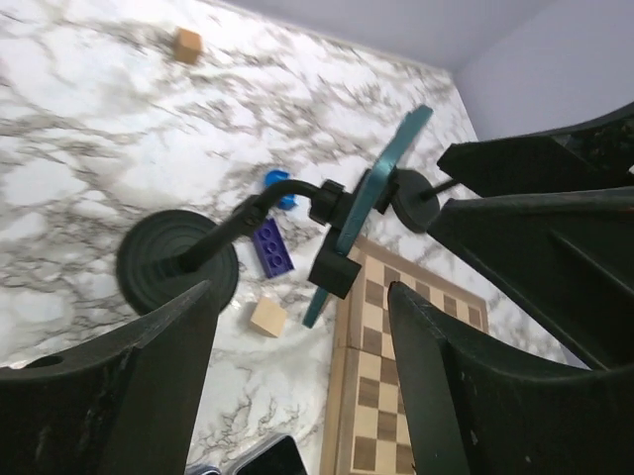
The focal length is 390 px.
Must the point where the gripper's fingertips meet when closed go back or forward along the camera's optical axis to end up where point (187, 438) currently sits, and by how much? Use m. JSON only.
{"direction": "back", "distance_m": 0.034}

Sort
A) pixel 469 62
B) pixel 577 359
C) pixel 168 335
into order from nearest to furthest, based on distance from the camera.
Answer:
pixel 168 335
pixel 577 359
pixel 469 62

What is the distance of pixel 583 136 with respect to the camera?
184 mm

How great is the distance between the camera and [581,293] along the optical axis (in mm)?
118

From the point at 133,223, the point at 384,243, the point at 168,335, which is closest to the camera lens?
the point at 168,335

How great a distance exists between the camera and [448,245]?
0.422 feet

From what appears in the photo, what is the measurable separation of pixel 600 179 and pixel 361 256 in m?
0.313

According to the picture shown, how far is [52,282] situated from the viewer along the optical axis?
0.984 feet

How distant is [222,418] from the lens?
0.346m

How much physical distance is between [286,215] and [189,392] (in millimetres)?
359

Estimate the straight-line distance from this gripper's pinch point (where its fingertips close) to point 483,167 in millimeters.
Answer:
123

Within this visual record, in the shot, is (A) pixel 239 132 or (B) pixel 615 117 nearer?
(B) pixel 615 117

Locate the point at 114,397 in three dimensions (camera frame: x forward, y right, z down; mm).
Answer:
(74, -40, 30)

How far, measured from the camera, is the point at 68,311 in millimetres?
300

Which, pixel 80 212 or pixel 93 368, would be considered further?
pixel 80 212

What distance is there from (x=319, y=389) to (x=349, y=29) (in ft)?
1.904

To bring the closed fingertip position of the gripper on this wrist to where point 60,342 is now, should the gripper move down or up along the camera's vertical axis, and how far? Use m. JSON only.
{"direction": "down", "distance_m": 0.058}

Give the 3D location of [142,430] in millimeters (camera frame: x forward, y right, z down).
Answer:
(86, -40, 42)

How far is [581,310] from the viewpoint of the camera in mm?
119

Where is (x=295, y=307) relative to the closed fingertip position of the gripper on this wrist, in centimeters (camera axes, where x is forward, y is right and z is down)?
(28.3, -2.0, 5.4)

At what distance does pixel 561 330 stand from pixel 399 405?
36.3 cm

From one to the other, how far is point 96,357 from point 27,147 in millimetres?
329

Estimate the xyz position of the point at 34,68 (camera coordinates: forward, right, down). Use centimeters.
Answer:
(34.2, -25.5, -15.5)

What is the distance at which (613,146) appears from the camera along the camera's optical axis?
0.183 m

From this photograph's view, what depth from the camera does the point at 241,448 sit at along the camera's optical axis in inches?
13.66

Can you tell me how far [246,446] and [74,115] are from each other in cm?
34.1

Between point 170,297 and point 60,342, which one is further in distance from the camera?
point 170,297
